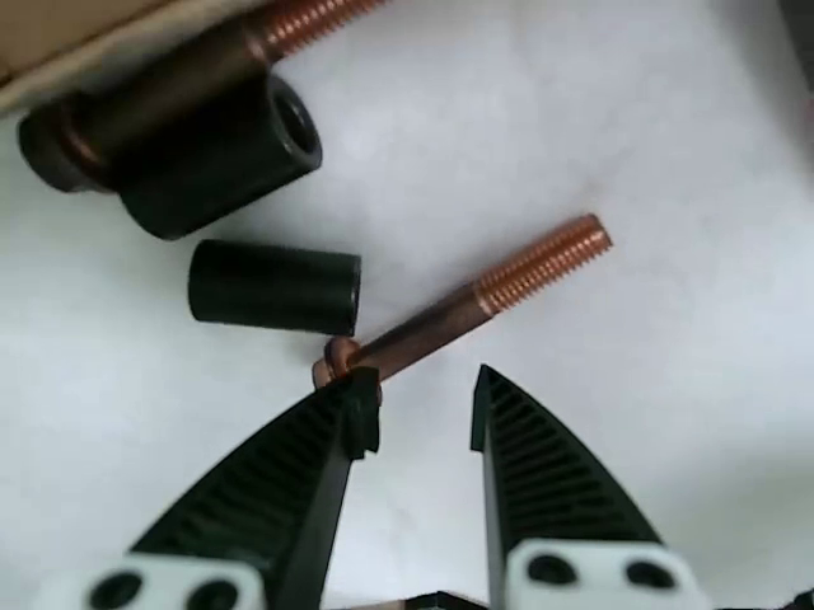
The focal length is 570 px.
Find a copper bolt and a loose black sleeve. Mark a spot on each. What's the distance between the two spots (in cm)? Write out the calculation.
Copper bolt: pixel (472, 303), depth ~ 13.5 cm
Loose black sleeve: pixel (275, 289), depth ~ 12.2 cm
Difference in the image plane ~ 4.4 cm
Depth difference = 13.5 - 12.2 = 1.3 cm
Straight-line distance = sqrt(difference in the image plane**2 + depth difference**2) = sqrt(4.4**2 + 1.3**2) = 4.6 cm
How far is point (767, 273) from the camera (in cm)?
13.7
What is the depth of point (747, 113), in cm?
11.4
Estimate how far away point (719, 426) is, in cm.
17.0
